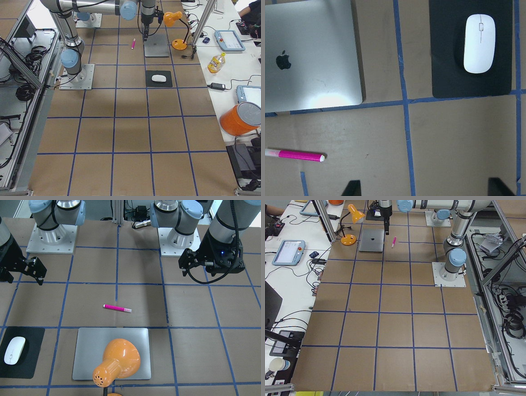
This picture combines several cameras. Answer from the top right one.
[INFO] the mouse at [479, 42] len: 4.4 inches.
[INFO] the mouse at [479, 42] width: 2.4 inches.
[INFO] the mouse at [479, 42] observed depth: 15.8 inches.
